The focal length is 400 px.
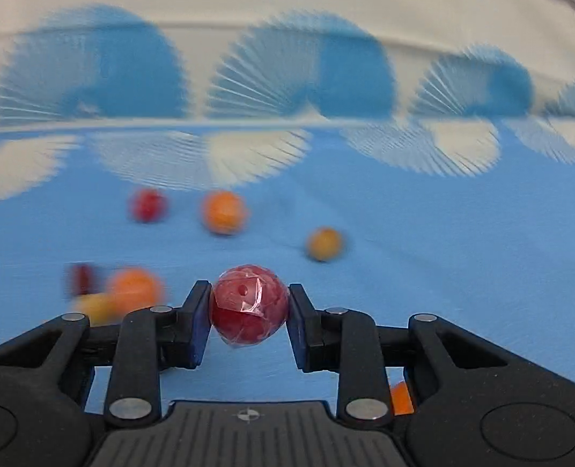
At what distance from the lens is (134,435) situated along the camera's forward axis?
0.168 feet

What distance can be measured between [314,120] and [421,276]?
0.31m

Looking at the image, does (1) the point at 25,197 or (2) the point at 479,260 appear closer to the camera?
(2) the point at 479,260

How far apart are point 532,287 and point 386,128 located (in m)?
0.31

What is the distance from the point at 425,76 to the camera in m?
0.55

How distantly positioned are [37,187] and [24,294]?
169 mm

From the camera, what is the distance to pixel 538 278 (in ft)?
1.03

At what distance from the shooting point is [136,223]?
349 millimetres

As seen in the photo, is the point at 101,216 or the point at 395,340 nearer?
the point at 395,340

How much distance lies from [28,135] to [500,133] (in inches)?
27.16

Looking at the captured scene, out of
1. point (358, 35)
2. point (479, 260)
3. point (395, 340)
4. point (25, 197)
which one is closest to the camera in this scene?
point (395, 340)

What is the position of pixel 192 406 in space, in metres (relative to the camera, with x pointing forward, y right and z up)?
(0.060, -0.015, -0.028)

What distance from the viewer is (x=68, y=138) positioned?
453 millimetres

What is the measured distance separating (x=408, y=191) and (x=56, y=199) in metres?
0.38

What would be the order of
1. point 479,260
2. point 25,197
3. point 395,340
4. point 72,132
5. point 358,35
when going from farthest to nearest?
point 358,35, point 72,132, point 25,197, point 479,260, point 395,340

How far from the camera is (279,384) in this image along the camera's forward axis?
23.2 cm

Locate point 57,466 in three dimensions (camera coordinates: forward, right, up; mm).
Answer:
(41, -30, -33)

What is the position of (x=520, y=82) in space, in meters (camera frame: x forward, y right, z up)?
(0.585, 0.419, 0.253)

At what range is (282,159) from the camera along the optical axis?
1.490 ft

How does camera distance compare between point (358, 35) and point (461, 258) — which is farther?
point (358, 35)

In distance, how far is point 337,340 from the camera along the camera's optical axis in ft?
0.32

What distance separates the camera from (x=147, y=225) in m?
0.35

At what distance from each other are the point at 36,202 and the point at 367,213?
13.40 inches
